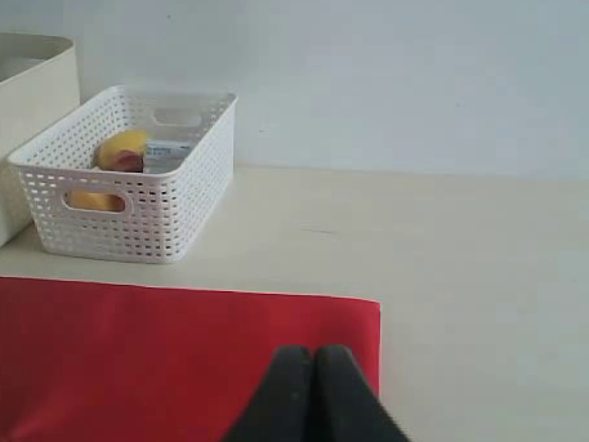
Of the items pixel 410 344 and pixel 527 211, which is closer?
pixel 410 344

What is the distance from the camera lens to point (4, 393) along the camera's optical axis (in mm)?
407

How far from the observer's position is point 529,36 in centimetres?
61.7

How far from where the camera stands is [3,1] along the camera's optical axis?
67.4cm

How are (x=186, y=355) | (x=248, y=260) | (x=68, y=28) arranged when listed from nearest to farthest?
(x=186, y=355) → (x=248, y=260) → (x=68, y=28)

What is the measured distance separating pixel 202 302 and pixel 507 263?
26.4 centimetres

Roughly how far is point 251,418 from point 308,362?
20 millimetres

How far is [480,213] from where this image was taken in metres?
0.63

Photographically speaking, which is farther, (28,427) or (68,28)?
(68,28)

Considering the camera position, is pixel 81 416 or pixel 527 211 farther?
pixel 527 211

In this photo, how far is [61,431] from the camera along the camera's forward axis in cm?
38.1

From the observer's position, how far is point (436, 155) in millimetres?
696

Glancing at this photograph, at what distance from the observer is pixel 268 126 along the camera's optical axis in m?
0.71

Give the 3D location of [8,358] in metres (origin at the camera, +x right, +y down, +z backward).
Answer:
(-0.191, 0.092, -0.433)

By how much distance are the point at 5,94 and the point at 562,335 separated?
0.48 m

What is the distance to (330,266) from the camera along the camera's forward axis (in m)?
0.55

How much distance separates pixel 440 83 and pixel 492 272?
22.0cm

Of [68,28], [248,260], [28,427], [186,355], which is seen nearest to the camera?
[28,427]

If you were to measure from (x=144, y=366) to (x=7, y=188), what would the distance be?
235 mm

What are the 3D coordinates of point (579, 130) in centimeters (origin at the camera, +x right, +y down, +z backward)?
(29.7, -9.4, -66.0)

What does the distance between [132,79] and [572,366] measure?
1.705 feet

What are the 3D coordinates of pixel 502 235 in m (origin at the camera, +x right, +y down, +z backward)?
(0.193, 0.013, -0.589)

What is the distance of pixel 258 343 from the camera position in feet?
1.44
